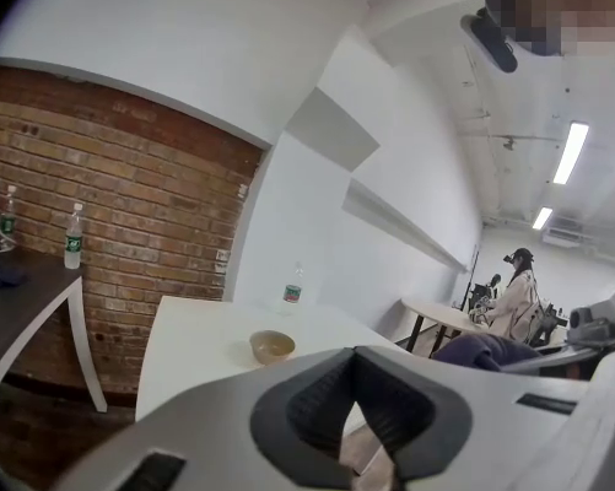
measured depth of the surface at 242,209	84.6 cm
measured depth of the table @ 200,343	41.2 cm
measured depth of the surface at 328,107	63.1 cm
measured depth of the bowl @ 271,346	45.2 cm
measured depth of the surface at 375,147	80.4 cm
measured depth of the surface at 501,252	300.6 cm
